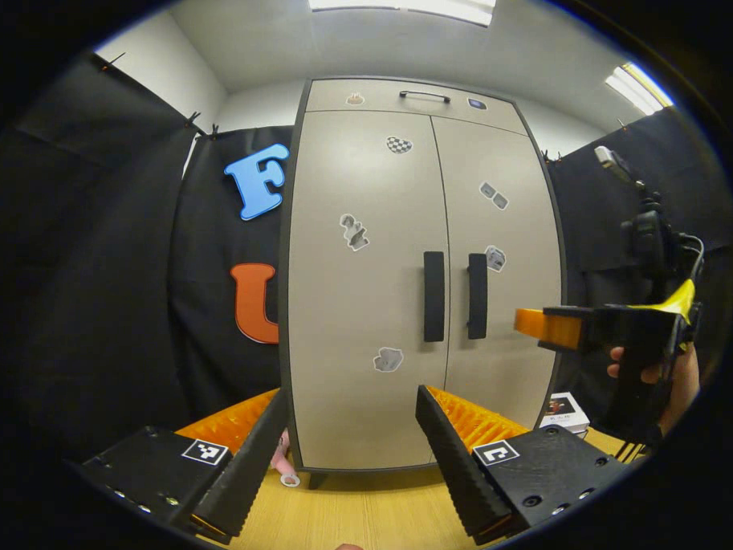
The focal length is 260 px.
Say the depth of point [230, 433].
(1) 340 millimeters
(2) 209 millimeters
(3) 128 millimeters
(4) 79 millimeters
(4) 79 millimeters
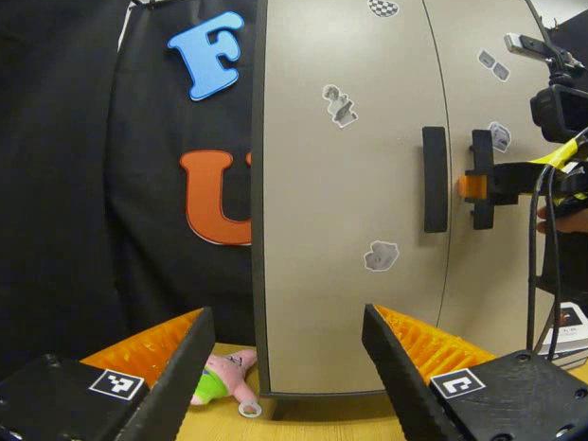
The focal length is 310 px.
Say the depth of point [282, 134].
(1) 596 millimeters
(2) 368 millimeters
(2) 368 millimeters
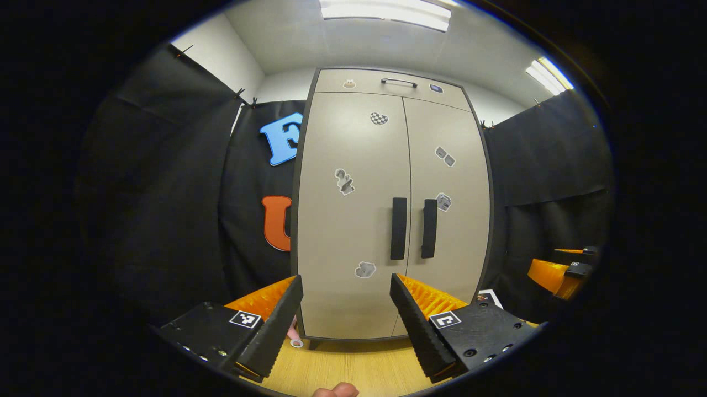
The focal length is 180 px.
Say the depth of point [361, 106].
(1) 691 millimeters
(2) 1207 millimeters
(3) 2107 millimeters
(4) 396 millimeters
(4) 396 millimeters
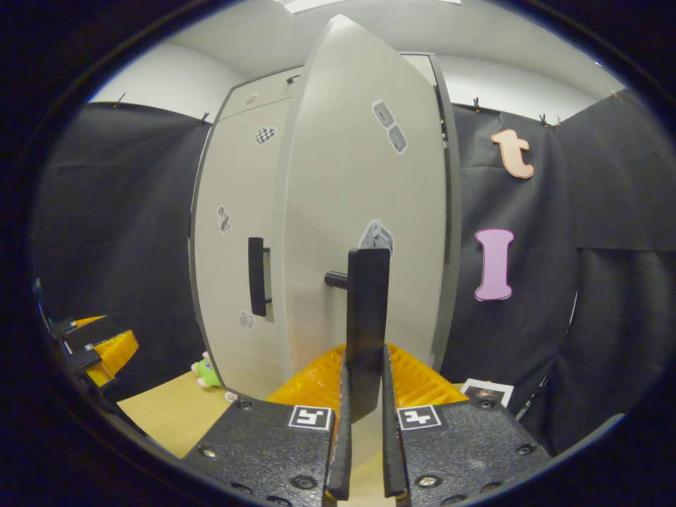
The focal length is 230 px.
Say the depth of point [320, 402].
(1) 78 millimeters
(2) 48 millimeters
(1) 78 millimeters
